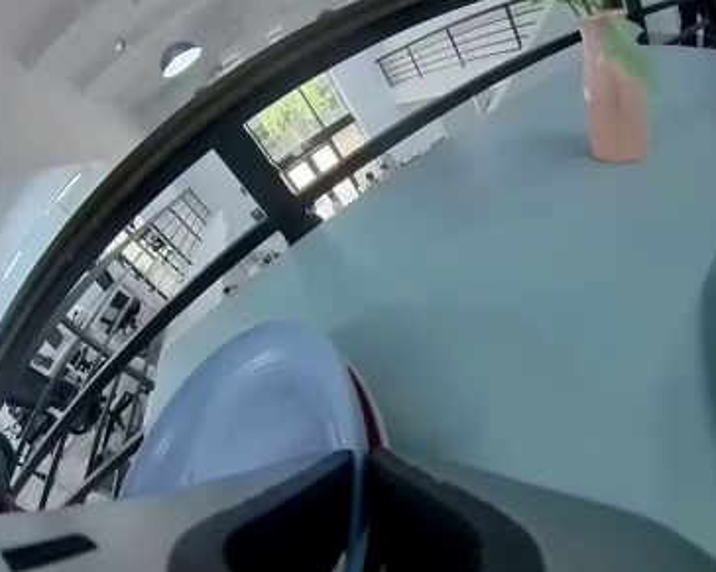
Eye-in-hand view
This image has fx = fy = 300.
Looking at the spot at pixel x=347, y=348 and the spot at pixel x=109, y=189, the camera sits closer to the spot at pixel x=347, y=348.
From the viewpoint of this photo, the spot at pixel x=254, y=234 is 51.9 cm away.
Along the camera's viewing axis, the spot at pixel x=429, y=315 is 20.9 cm out.
From the viewpoint, the spot at pixel x=122, y=413 is farther than the spot at pixel x=299, y=69 by approximately 147.1 cm.
Judging by eye, the spot at pixel x=130, y=171 is 38.0 cm from the camera.
Measured point to point, the spot at pixel x=122, y=413 and the spot at pixel x=429, y=315 are 274.2 cm apart.
